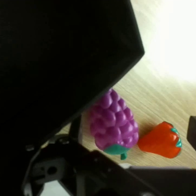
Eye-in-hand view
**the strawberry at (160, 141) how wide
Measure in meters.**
0.041 meters, roughly.

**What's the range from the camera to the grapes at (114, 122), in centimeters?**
18.2 centimeters from the camera.

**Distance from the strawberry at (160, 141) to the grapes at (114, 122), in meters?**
roughly 0.085 meters

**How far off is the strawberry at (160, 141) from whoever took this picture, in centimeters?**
23.6 centimeters.

